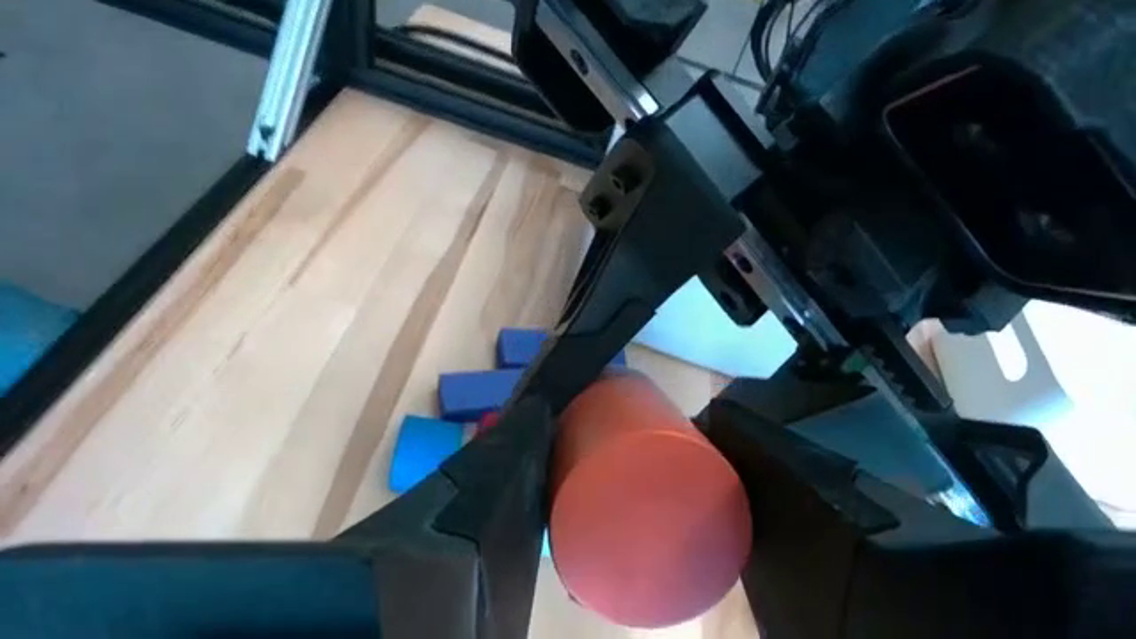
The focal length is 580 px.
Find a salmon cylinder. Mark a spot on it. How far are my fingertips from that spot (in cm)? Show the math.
Where the fingertips would meet: pixel (631, 421), depth ≈ 10.9 cm
Salmon cylinder: pixel (648, 520), depth ≈ 8.1 cm
Forward = object depth - fingertip depth = 8.1 - 10.9 = -2.8 cm
Right of the fingertips ≈ 0.0 cm
Down from the fingertips ≈ 0.9 cm
Straight-line distance = sqrt(forward^2 + right^2 + down^2) = sqrt((-2.8)^2 + 0.0^2 + 0.9^2) = 2.9 cm
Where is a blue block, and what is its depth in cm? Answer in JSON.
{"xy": [428, 442], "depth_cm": 28.3}
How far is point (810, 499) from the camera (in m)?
0.07
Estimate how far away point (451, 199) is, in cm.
42.6
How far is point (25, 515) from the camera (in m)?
0.23
